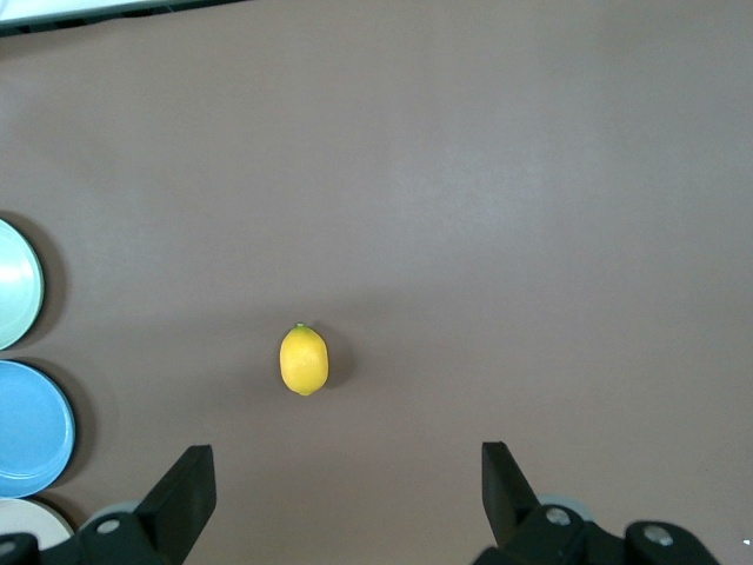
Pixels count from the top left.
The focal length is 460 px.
Operator: Does a 4cm opening suffice to grasp the lemon seen at x=302, y=360 across its width?
Robot: no
